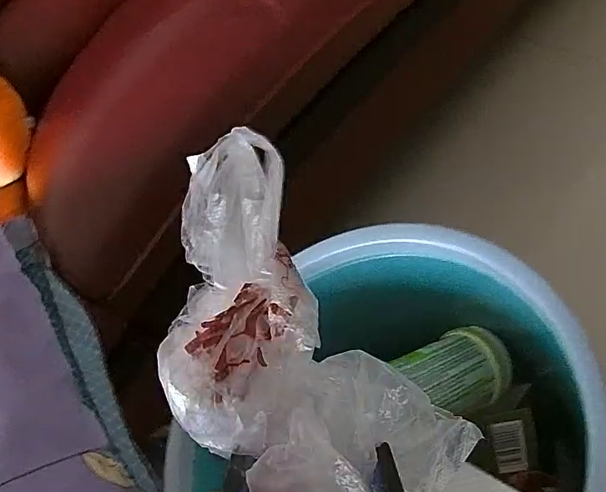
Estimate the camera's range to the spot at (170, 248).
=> 22.5in
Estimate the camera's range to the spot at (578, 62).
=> 30.0in
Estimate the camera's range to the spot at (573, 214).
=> 25.4in
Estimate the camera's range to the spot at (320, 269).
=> 10.9in
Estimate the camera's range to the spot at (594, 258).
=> 23.5in
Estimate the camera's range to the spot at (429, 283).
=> 10.6in
